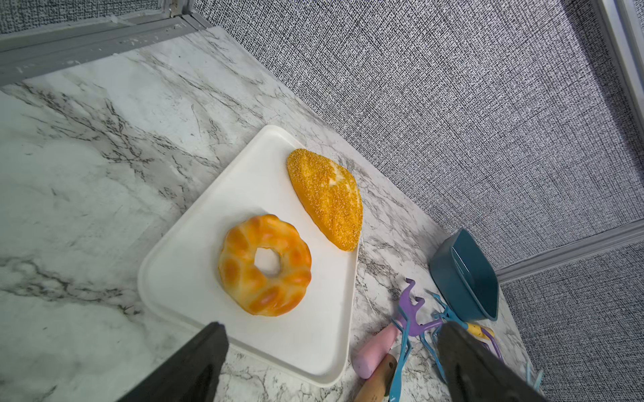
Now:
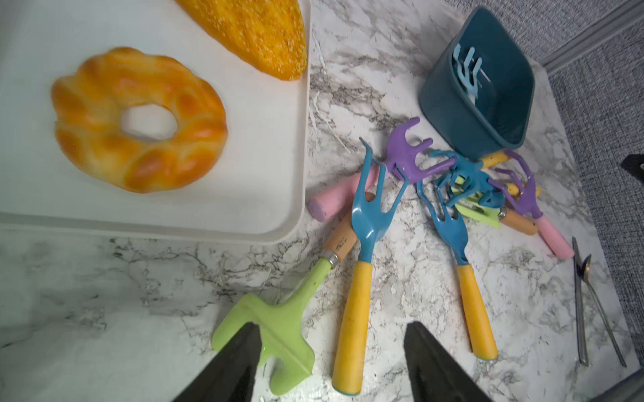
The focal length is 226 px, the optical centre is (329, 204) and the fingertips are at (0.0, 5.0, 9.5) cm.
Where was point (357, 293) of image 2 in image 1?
out of view
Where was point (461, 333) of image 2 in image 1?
out of view
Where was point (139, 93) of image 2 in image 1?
[271, 243]
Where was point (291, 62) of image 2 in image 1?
[352, 242]
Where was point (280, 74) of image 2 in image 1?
[342, 246]
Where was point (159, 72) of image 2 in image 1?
[285, 233]
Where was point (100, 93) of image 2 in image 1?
[256, 240]
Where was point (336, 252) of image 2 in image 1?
out of view
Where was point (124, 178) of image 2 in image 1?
[251, 302]
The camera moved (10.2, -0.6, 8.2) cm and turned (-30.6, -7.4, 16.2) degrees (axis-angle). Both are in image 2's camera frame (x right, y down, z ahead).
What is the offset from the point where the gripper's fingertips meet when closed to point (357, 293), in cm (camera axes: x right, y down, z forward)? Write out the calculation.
Same point in image 1: out of view, so can't triangulate
Estimated depth: about 19.8 cm
Right of the camera: about 2.5 cm
Down from the camera: about 7.3 cm
Offset = (right, down, depth) - fingertips = (2.5, 7.3, 19.8) - (0.0, 5.0, 9.5) = (2.5, 2.3, 10.3) cm
Would closing now pinch that exact spot? no
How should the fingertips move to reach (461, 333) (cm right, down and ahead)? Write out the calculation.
Same point in image 1: out of view, so can't triangulate
Estimated depth: about 27.0 cm
Right of the camera: about 15.8 cm
Down from the camera: about 14.5 cm
Offset = (right, down, depth) - fingertips = (15.8, 14.5, 27.0) - (0.0, 5.0, 9.5) = (15.8, 9.5, 17.5) cm
Would closing now pinch that exact spot? no
